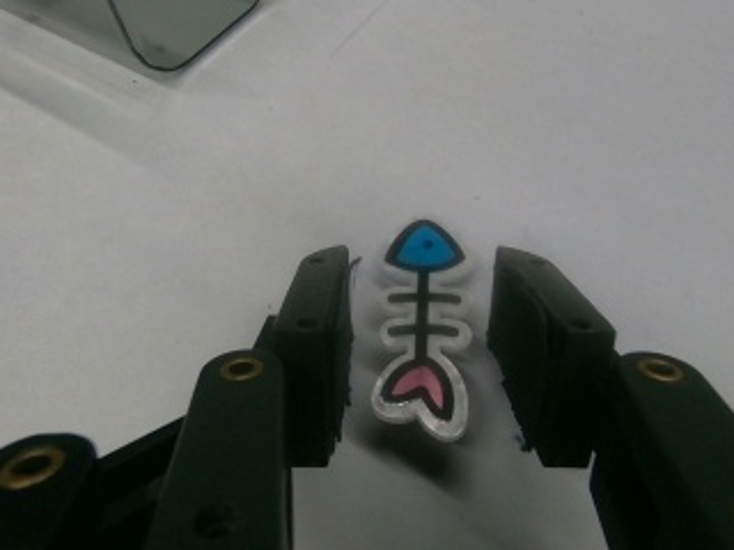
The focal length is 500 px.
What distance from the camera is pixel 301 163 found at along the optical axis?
134 mm

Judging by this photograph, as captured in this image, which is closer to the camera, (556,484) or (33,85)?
(556,484)

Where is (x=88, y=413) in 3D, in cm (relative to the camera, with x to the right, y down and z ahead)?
(-5.6, 2.8, 10.2)

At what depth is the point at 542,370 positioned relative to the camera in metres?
0.073

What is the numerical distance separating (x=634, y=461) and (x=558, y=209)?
0.256 ft

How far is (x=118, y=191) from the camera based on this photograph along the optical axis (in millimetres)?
130

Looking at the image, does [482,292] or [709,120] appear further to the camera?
[709,120]

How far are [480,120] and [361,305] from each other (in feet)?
0.222

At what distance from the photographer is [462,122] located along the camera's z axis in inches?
5.56

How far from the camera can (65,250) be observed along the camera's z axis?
0.398 ft

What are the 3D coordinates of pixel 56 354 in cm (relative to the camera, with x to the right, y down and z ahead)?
(-6.7, 1.7, 10.9)

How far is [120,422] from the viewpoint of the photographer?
0.101 m

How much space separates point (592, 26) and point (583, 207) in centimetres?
7.8

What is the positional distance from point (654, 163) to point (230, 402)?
12.8 centimetres

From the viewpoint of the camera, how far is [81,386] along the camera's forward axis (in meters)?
0.105

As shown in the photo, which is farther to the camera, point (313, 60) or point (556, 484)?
point (313, 60)

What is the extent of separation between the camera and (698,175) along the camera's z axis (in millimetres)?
131

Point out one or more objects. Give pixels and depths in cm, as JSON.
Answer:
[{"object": "fish-bone charm", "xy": [423, 331], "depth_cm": 10.0}]
